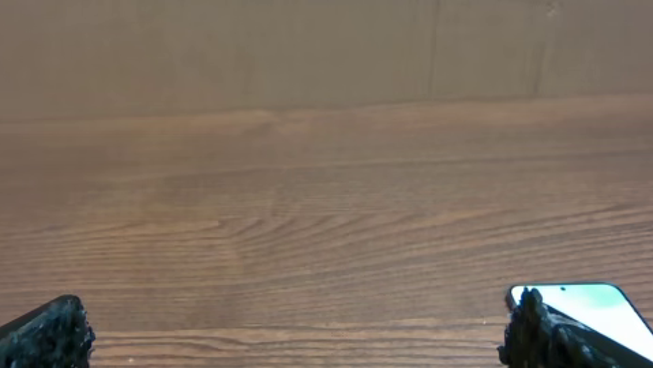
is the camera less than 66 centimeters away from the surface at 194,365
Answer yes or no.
yes

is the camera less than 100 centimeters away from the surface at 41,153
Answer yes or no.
yes

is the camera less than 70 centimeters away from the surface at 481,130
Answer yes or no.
yes

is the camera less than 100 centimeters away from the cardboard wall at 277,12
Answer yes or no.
yes

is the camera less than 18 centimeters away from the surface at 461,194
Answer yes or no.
no

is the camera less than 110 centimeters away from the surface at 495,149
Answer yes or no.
yes

